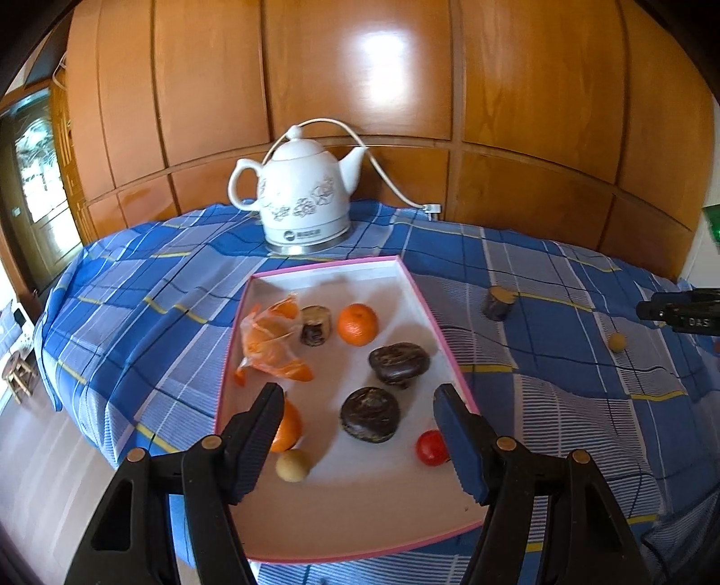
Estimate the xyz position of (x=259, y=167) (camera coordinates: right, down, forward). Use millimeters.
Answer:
(-155, -231, 374)

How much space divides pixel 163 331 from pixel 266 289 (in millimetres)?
144

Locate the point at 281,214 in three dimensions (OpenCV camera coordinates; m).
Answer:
(-0.111, -0.146, 0.378)

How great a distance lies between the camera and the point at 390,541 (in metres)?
0.132

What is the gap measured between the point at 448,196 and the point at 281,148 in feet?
1.093

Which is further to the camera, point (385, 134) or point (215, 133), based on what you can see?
point (215, 133)

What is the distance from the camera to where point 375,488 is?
16.3cm

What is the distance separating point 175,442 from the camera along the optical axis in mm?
186

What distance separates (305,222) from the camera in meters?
0.387

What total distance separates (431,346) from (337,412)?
0.342ft

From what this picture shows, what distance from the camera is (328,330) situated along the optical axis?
0.270 m

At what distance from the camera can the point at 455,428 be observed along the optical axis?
8.7cm

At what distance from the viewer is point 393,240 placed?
43.0cm

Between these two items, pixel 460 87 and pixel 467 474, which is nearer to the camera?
pixel 467 474

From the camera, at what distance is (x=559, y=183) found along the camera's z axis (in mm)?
402

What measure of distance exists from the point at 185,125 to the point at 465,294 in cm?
76.4

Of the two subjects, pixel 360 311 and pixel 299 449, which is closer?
pixel 299 449
